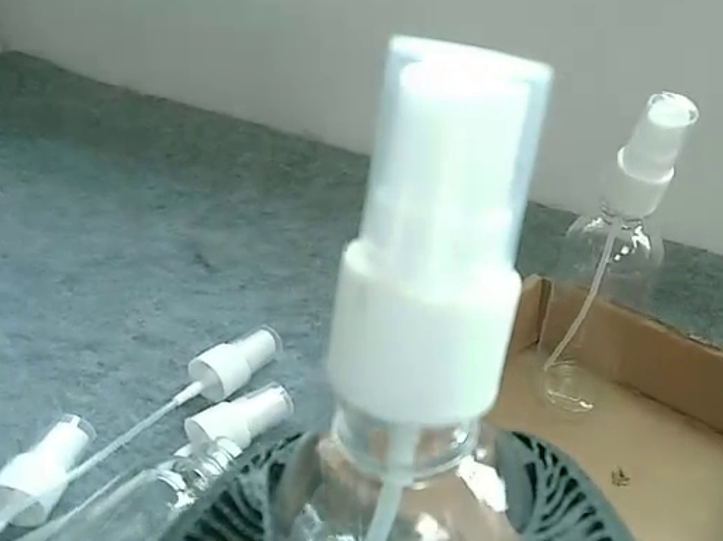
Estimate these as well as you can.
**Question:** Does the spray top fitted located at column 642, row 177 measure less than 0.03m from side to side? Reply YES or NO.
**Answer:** YES

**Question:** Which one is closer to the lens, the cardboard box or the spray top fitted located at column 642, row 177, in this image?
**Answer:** the spray top fitted

